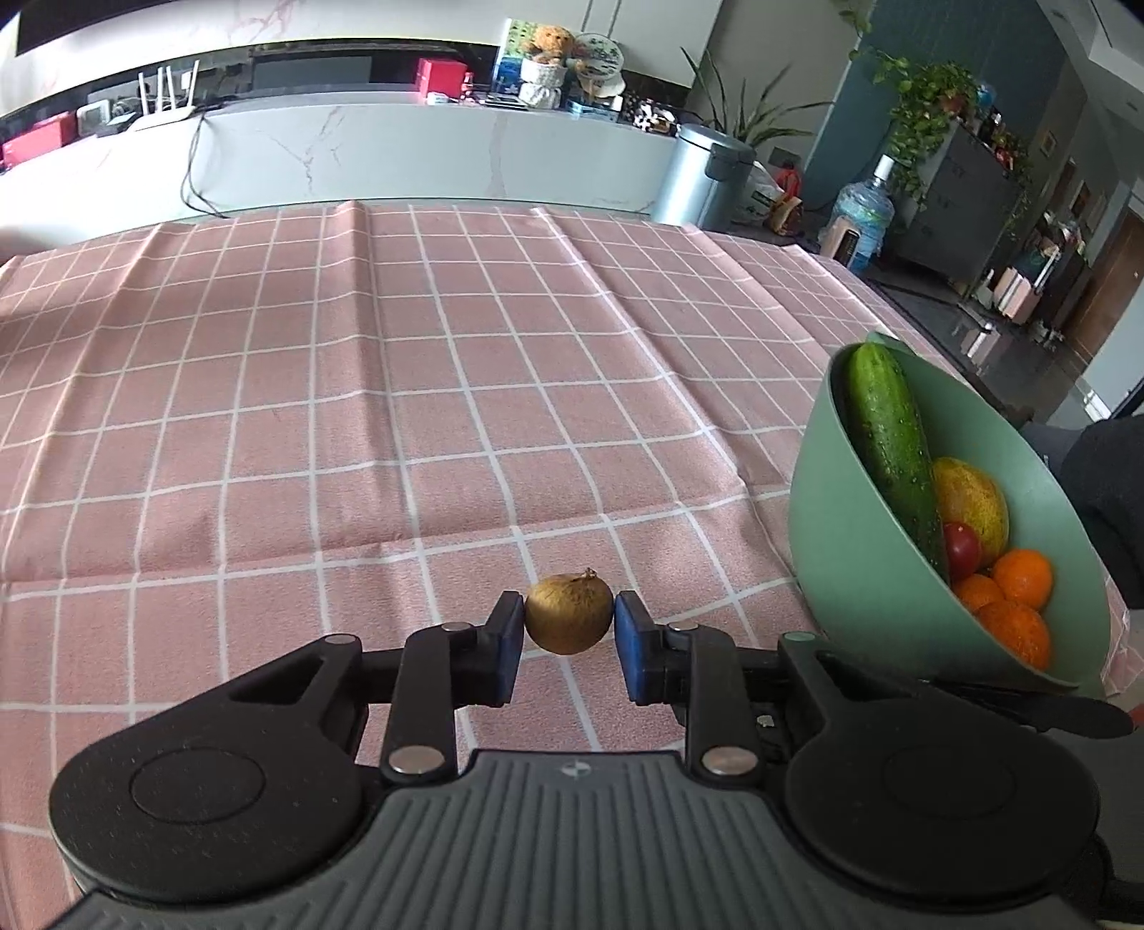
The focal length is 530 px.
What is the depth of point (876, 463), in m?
0.207
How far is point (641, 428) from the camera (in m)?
0.272
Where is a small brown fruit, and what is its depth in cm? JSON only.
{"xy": [565, 608], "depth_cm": 14.6}
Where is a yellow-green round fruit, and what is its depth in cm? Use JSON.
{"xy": [971, 498], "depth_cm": 21.7}
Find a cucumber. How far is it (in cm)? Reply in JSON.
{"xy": [887, 434], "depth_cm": 20.4}
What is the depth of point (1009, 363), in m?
2.231
